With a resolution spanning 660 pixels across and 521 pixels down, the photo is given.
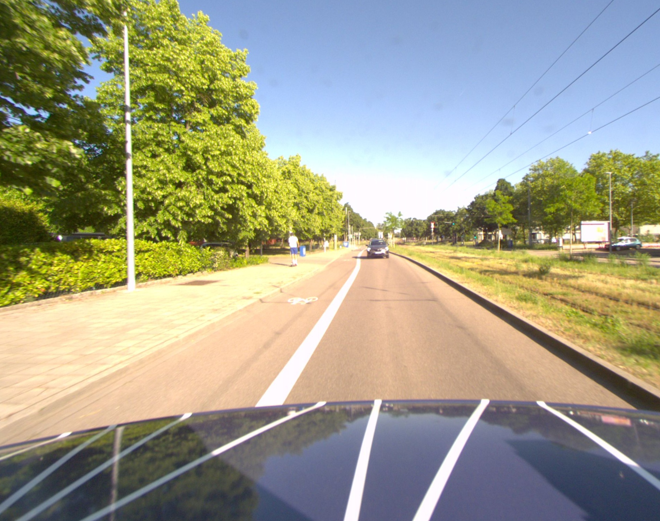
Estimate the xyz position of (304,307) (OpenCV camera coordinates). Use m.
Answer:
(-0.56, 1.17, 8.37)

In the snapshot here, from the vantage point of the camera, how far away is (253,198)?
1420cm

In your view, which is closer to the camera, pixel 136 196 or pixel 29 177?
pixel 29 177

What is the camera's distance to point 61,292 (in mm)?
8682

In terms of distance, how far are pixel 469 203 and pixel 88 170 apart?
249ft

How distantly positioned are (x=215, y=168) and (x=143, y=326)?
7.10 m

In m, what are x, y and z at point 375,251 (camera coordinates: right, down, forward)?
(3.89, -0.73, 25.23)

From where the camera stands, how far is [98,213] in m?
10.4

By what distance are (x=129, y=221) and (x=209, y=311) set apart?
14.0ft

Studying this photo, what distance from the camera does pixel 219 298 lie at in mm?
9194

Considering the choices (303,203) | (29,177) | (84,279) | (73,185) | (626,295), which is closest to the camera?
(29,177)

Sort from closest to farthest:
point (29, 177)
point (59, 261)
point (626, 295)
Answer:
point (29, 177), point (626, 295), point (59, 261)

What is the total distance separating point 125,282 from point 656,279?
17.0 metres

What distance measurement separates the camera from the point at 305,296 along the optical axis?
9.89m

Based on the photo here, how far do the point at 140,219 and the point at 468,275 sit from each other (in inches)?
455

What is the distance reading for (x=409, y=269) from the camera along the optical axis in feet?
49.3

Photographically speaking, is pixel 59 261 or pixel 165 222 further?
pixel 165 222

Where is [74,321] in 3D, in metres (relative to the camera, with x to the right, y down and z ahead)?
(-4.86, 1.16, 7.15)

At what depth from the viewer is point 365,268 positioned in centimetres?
1779

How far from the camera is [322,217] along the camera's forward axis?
37.1m

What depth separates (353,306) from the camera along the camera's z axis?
8116 millimetres

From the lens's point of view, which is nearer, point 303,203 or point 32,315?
point 32,315

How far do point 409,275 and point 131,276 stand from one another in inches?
360
